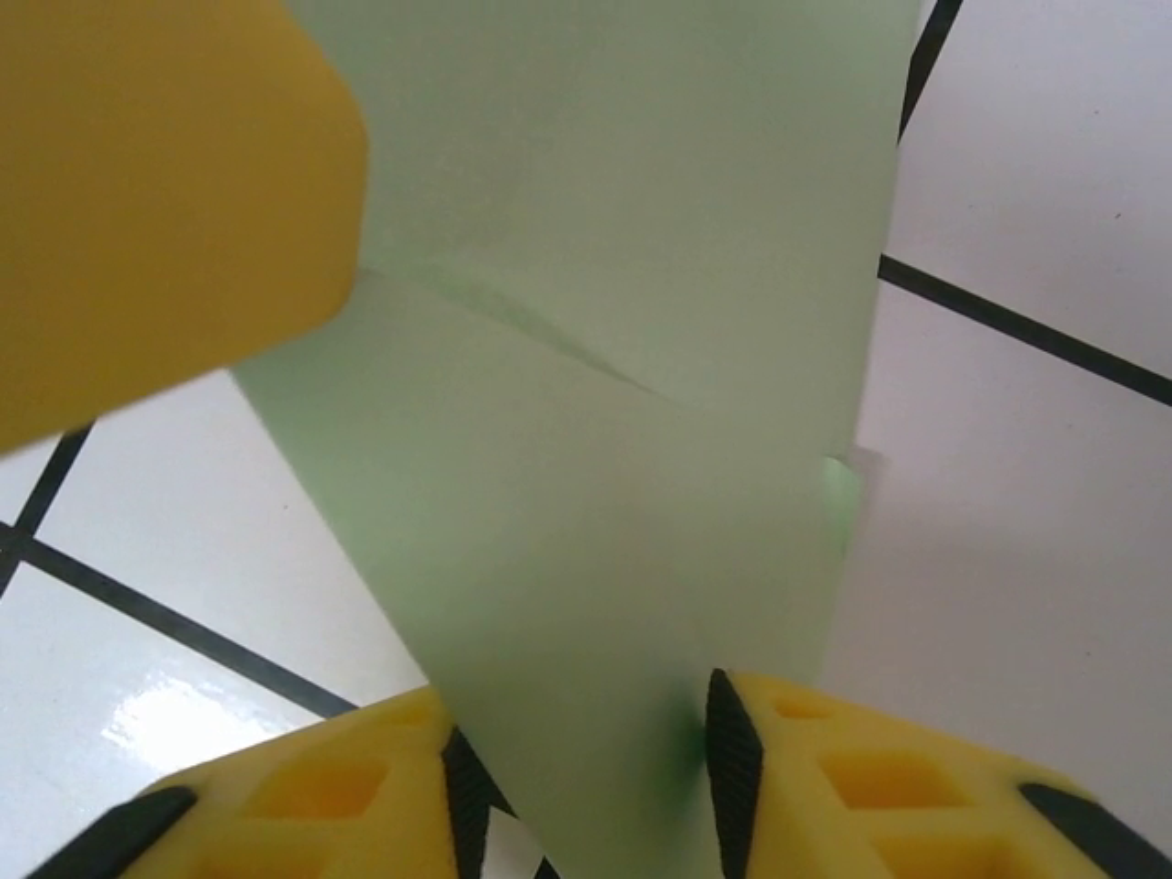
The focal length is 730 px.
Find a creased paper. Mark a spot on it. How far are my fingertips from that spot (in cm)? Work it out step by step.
Where the fingertips would meet: at (601, 714), depth: about 9.3 cm
Creased paper: at (603, 478), depth: about 10.7 cm
Ahead = object depth - fingertip depth = 10.7 - 9.3 = 1.4 cm
Right of the fingertips: about 0.1 cm
Down from the fingertips: about -3.0 cm
Total distance = sqrt(ahead^2 + right^2 + down^2) = sqrt(1.4^2 + 0.1^2 + (-3.0)^2) = 3.3 cm
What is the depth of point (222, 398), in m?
0.117
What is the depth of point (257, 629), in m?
0.113
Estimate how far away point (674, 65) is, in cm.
11.9
